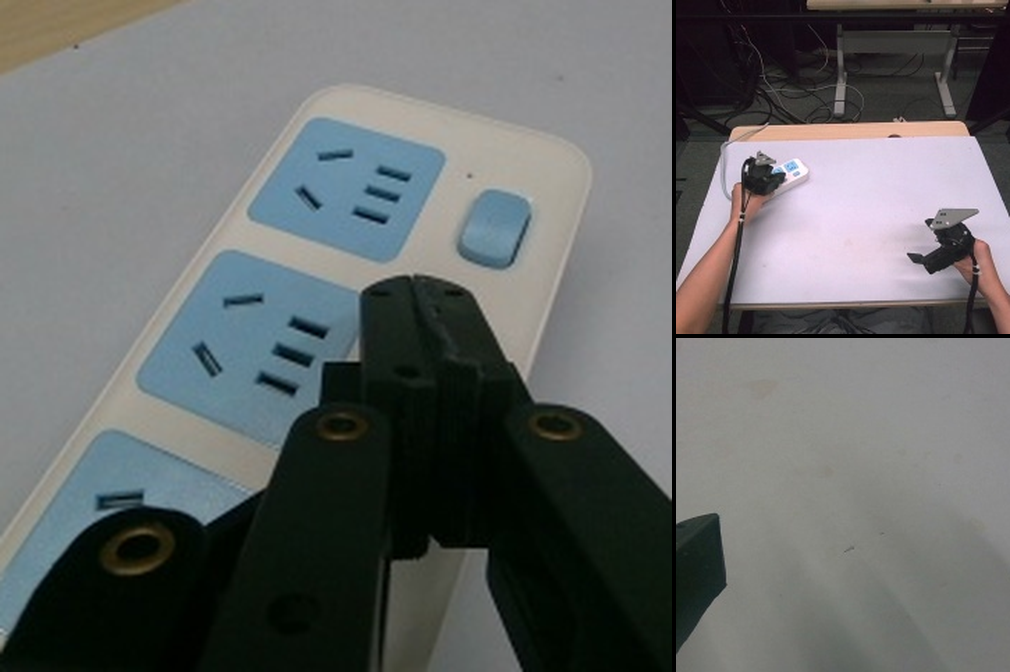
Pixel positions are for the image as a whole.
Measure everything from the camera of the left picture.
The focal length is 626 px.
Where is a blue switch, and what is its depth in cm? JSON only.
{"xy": [492, 224], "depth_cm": 12.5}
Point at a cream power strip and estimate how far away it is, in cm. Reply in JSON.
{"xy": [506, 285], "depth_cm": 12.0}
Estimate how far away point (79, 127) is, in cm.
19.3
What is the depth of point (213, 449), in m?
0.106
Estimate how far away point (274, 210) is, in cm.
13.2
